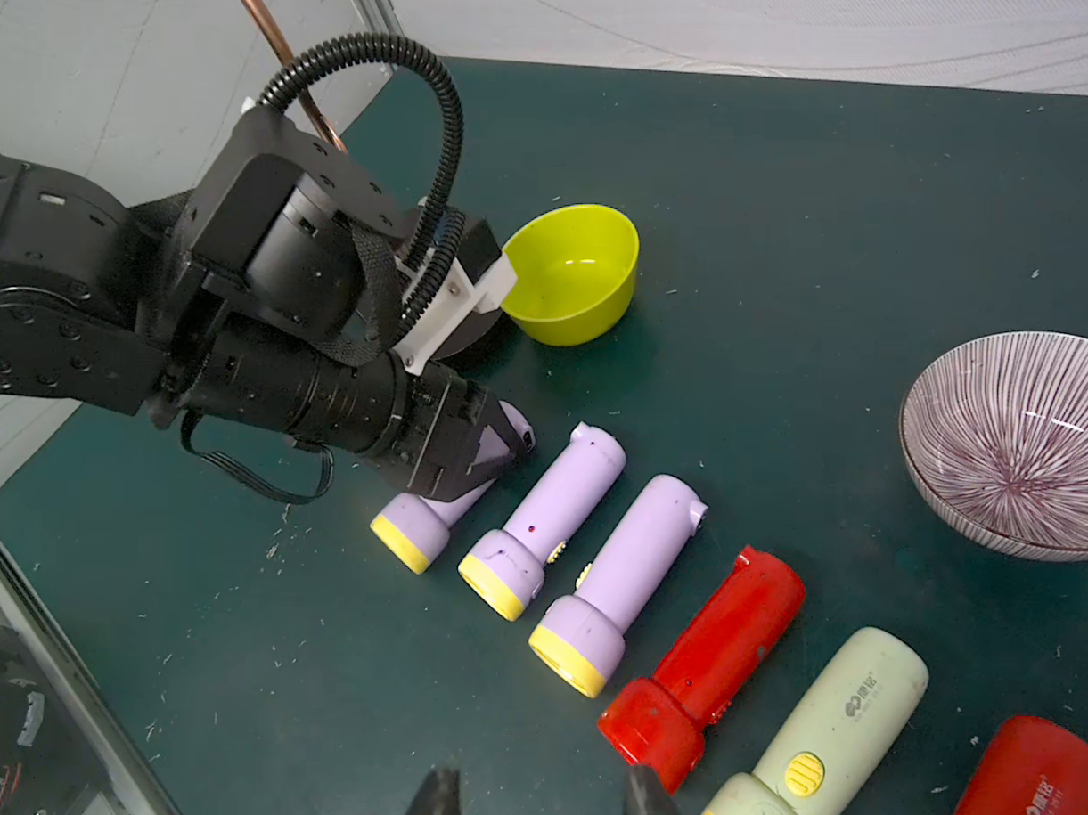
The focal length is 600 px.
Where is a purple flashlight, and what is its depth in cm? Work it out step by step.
Pixel: (576, 639)
Edges: (558, 674), (684, 485)
Span in pixels = √((684 - 558)² + (674 - 485)²) = 227 px
True span ≈ 12.3 cm
Distance = focal length · true span / span in pixels = 600 · 12.3 / 227 = 32.5 cm
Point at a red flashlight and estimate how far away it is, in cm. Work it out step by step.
Pixel: (654, 724)
Edges: (630, 763), (788, 567)
Span in pixels = √((788 - 630)² + (763 - 567)²) = 252 px
True span ≈ 12.1 cm
Distance = focal length · true span / span in pixels = 600 · 12.1 / 252 = 28.8 cm
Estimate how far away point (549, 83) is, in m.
0.695
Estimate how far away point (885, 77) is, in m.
0.531
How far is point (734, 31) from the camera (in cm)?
57.6
